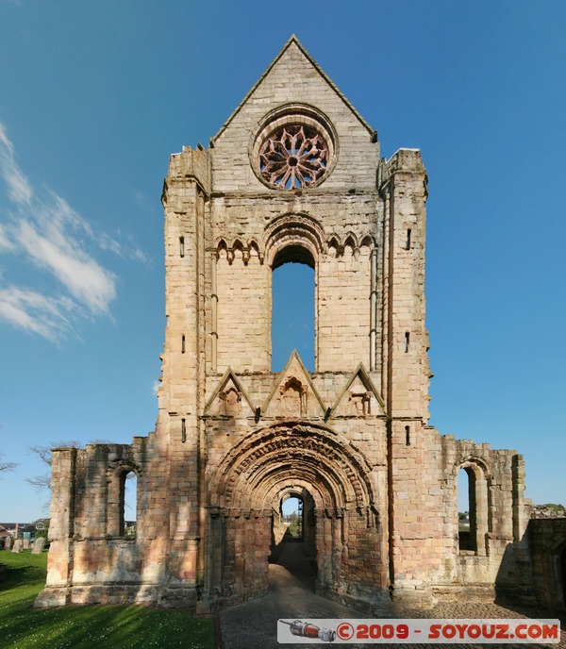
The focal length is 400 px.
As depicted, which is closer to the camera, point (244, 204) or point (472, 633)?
point (472, 633)

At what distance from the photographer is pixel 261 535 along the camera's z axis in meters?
12.0

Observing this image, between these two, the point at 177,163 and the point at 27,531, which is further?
the point at 27,531

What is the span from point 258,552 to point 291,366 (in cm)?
559

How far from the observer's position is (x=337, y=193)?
13.2 m

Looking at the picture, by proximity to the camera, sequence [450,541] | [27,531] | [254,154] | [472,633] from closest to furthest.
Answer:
1. [472,633]
2. [450,541]
3. [254,154]
4. [27,531]

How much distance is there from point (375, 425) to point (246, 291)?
18.8ft

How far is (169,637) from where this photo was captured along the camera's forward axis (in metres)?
8.99

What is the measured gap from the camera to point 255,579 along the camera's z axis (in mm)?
11734

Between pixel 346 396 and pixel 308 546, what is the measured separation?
13.7 meters

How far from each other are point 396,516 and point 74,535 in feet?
30.5

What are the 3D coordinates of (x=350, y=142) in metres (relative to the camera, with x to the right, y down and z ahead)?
(2.26, -6.09, 13.51)

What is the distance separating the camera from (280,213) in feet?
43.3

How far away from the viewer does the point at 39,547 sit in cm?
2423

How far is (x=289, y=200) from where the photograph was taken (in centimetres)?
1329

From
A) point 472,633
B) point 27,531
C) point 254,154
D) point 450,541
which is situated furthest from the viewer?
point 27,531

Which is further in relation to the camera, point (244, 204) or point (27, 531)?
point (27, 531)

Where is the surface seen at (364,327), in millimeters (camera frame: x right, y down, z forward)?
(2554, 103, 12609)

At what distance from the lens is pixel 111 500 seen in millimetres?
12133

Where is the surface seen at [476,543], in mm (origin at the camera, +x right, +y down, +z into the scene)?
(5734, 6487, 11914)

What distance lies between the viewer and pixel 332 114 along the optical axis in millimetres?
13711

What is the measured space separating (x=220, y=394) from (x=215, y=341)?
1.74 metres

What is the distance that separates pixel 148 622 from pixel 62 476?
479cm
